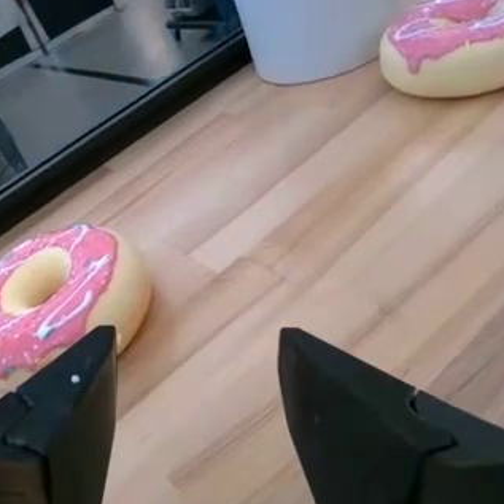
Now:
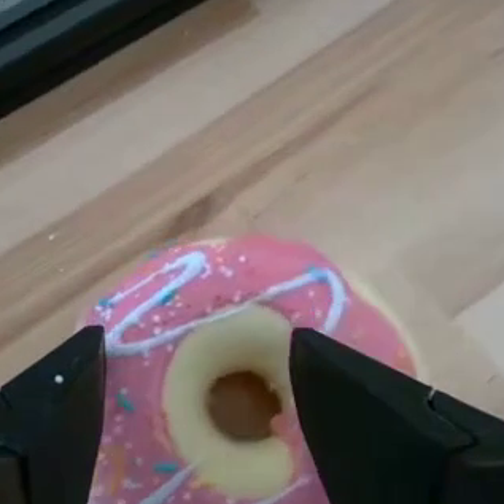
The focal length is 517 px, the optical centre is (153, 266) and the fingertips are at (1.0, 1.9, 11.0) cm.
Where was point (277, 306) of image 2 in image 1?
[57, 243]
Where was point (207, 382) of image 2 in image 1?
[26, 282]
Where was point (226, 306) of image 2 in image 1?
[36, 251]
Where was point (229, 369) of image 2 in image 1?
[39, 275]
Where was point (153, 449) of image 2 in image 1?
out of view
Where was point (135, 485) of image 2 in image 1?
out of view
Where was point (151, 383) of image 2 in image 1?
out of view
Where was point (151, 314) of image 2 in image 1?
[2, 264]
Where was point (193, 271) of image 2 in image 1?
[25, 245]
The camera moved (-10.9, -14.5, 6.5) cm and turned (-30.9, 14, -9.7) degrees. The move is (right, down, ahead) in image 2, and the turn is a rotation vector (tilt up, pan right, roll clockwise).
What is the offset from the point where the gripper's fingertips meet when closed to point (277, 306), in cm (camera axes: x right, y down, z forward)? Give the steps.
In image 1: (57, 243)
Lens distortion: small
With the camera's turn undone = (57, 243) rotated by (30.9, -14, 9.7) degrees = (-88, -130)
Shift in y = -130 − 306 = -436 px
Pixels from centre = -130 − 266 = -396 px
Depth = (focal length × move down − pixels from centre × move ahead) ÷ shift = (517 × (-14.5) − (-396) × 6.5) ÷ (-436) = (-7496.5 − (-2574)) ÷ (-436) = -4922.5 ÷ (-436) = 11.3 cm
Right of the camera = (x − centre x) × depth ÷ focal length = (277 − 153) × 11.3 ÷ 517 = 2.7 cm
Down from the camera = (y − centre y) × depth ÷ focal length = (306 − 266) × 11.3 ÷ 517 = 0.9 cm
From the fingertips = (right, down, depth) − fingertips = (2.7, 0.9, 11.3) − (1.0, 1.9, 11.0) = (1.7, -1.0, 0.3) cm
If I closed now, would that point be between the fingertips? maybe
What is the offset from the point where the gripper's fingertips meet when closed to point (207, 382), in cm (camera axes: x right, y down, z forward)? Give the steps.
In image 1: (26, 282)
Lens distortion: small
With the camera's turn undone = (26, 282) rotated by (30.9, -14, 9.7) degrees = (-131, -82)
Shift in y = -82 − 382 = -464 px
Pixels from centre = -82 − 266 = -348 px
Depth = (focal length × move down − pixels from centre × move ahead) ÷ shift = (517 × (-14.5) − (-348) × 6.5) ÷ (-464) = (-7496.5 − (-2262)) ÷ (-464) = -5234.5 ÷ (-464) = 11.3 cm
Right of the camera = (x − centre x) × depth ÷ focal length = (207 − 153) × 11.3 ÷ 517 = 1.2 cm
Down from the camera = (y − centre y) × depth ÷ focal length = (382 − 266) × 11.3 ÷ 517 = 2.5 cm
From the fingertips = (right, down, depth) − fingertips = (1.2, 2.5, 11.3) − (1.0, 1.9, 11.0) = (0.2, 0.6, 0.3) cm
If I closed now, would that point be between the fingertips? yes
